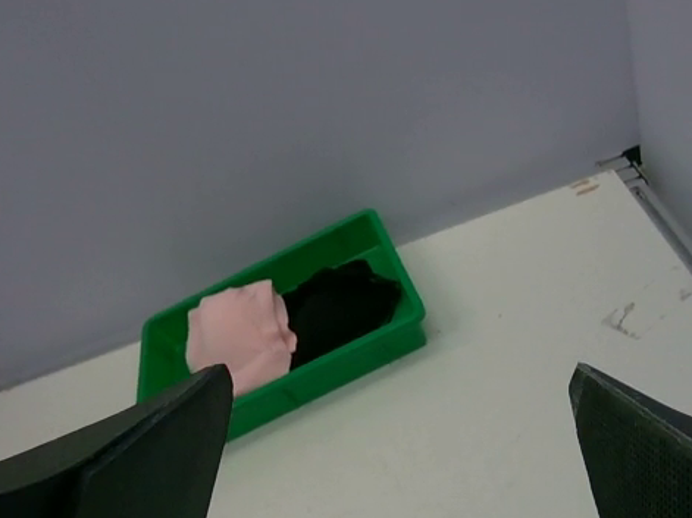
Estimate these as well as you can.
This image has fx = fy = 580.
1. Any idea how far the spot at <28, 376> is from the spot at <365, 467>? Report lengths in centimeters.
~70.2 centimeters
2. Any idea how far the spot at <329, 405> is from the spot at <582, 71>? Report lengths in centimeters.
~52.3 centimeters
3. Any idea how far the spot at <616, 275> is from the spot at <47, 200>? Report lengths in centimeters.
~74.1 centimeters
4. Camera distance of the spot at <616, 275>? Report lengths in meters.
~0.629 meters
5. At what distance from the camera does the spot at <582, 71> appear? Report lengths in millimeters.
~722 millimeters
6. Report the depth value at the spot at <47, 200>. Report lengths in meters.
~0.824 meters
